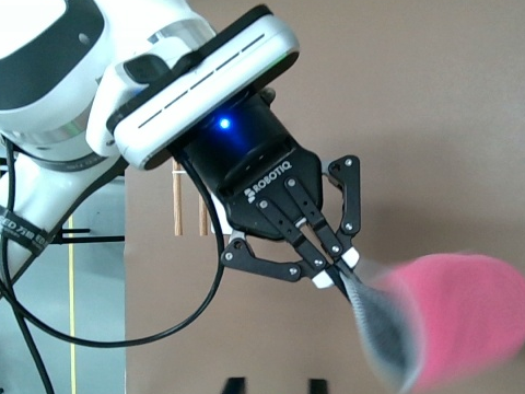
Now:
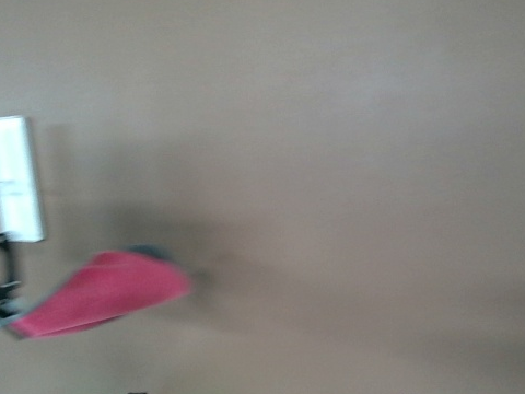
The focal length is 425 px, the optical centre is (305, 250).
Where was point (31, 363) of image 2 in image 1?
[213, 355]
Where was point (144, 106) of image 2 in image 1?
[375, 93]
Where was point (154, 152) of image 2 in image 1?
[380, 140]
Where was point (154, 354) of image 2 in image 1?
[348, 358]
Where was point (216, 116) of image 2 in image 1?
[460, 97]
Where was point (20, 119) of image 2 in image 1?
hidden
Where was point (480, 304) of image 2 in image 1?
out of view
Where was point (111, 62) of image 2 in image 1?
[344, 53]
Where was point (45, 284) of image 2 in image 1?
[240, 275]
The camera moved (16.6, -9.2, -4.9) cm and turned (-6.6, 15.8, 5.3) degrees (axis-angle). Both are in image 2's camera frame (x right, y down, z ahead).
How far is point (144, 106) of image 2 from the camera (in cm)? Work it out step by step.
In image 1: (375, 93)
Lens distortion: small
Corrected for the turn = (375, 93) rotated by (6.6, -15.8, -5.3) degrees = (240, 34)
Shift in x = 240 - 144 = 96 px
Pixels from centre = 240 - 305 = -65 px
Depth = (focal length × move right - pixels from centre × move ahead) / shift = (425 × 16.6 - (-65) × (-4.9)) / 96 = (7055 - 318.5) / 96 = 6736.5 / 96 = 70.2 cm
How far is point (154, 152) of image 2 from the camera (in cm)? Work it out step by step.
In image 1: (380, 140)
Lens distortion: small
Corrected for the turn = (380, 140) rotated by (6.6, -15.8, -5.3) degrees = (249, 85)
Shift in x = 249 - 154 = 95 px
Pixels from centre = 249 - 305 = -56 px
Depth = (focal length × move right - pixels from centre × move ahead) / shift = (425 × 16.6 - (-56) × (-4.9)) / 95 = (7055 - 274.4) / 95 = 6780.6 / 95 = 71.4 cm
